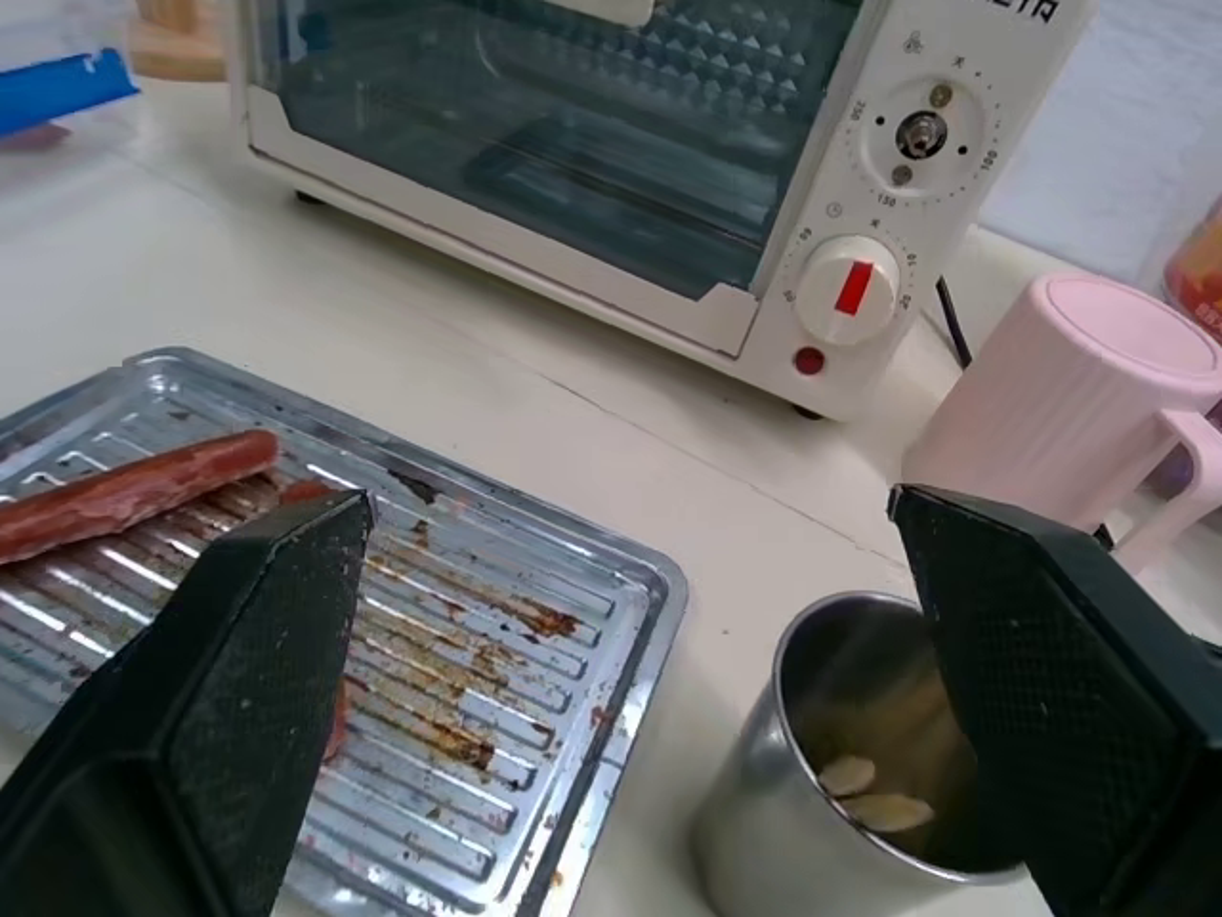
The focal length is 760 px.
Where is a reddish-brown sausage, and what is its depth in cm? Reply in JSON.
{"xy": [104, 505], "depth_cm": 22.9}
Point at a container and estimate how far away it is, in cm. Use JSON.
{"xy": [833, 679], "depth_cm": 19.7}
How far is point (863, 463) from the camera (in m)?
0.357
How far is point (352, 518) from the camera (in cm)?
9.4
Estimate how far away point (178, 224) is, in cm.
39.1
